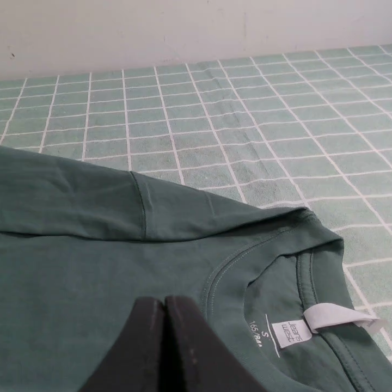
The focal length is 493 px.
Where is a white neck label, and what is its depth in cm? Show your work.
Position in the image: (338, 319)
Opposite edges: (305, 316), (378, 319)
Size in the image = √((378 − 305)² + (319 − 316)²) = 73 px
True size ≈ 4.5 cm
Distance from the camera = focal length × true size / size in the image = 493 × 4.5 / 73 = 30.4 cm
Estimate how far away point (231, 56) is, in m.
0.748
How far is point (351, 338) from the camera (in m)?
0.295
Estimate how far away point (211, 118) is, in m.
0.577
